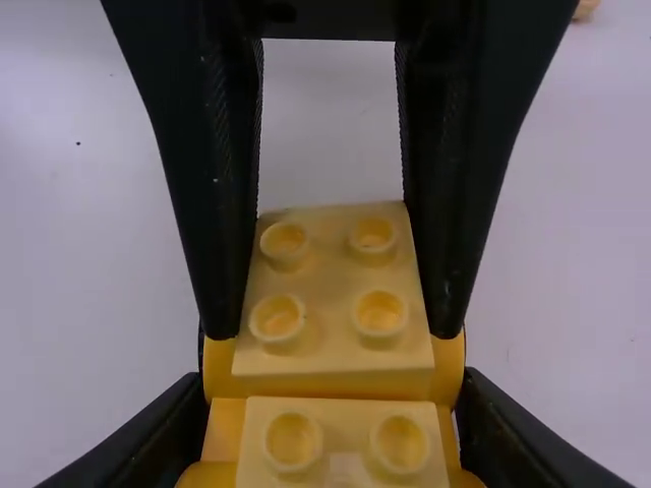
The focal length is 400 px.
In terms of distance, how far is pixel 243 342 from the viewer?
7.0cm

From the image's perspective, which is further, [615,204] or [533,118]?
[533,118]

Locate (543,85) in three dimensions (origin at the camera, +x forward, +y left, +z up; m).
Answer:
(0.234, -0.128, 0.096)

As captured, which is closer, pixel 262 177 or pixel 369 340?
pixel 369 340

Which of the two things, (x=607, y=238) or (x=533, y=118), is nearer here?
(x=607, y=238)

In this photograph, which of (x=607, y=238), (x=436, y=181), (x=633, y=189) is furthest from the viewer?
(x=633, y=189)

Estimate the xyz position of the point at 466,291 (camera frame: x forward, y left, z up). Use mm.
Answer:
(69, -24, -7)

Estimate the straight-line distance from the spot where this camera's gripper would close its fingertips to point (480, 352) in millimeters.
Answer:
51

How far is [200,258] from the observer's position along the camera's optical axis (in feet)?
0.205

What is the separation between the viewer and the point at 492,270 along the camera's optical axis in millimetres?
139

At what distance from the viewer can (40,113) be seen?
168 mm

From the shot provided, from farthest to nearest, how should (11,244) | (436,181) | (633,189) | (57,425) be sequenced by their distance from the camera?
1. (633,189)
2. (11,244)
3. (57,425)
4. (436,181)

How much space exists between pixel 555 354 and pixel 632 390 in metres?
0.022

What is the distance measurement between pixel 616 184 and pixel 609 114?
0.219 feet

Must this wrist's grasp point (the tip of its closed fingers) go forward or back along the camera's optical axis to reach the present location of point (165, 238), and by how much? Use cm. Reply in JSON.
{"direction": "forward", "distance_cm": 3.8}

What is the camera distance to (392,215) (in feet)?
0.260

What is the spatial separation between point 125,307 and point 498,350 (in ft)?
0.365

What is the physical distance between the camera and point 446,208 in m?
0.063

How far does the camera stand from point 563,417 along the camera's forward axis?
0.109 metres

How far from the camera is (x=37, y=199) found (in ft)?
0.451

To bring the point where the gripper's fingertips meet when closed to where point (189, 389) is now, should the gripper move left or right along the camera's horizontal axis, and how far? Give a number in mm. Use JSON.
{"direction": "left", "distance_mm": 29}

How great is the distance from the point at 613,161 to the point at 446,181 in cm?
18.0

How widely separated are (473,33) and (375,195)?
10.5cm

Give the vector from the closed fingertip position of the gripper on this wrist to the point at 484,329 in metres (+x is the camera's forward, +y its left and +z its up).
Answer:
(0.029, -0.048, 0.010)

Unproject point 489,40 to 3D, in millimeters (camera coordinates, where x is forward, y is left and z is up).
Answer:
(51, -21, 27)

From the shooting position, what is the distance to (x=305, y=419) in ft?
0.197
